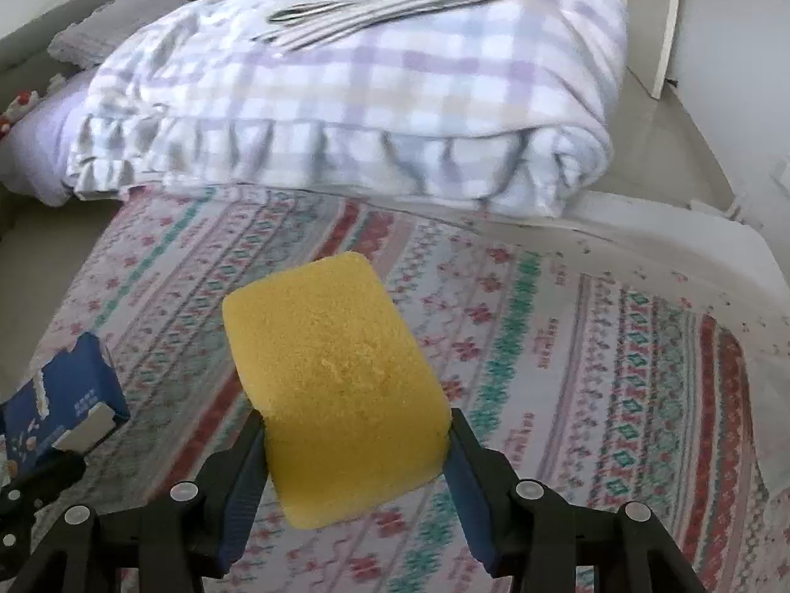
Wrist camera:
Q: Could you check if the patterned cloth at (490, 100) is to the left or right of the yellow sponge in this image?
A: Right.
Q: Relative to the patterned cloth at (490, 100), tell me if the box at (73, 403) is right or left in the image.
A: Left.
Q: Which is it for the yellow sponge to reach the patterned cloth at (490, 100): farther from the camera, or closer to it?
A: Farther.
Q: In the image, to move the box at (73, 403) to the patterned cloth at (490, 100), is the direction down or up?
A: Up.
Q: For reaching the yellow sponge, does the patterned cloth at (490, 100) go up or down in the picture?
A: Down.
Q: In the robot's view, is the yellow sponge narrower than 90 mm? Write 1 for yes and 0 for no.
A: 1
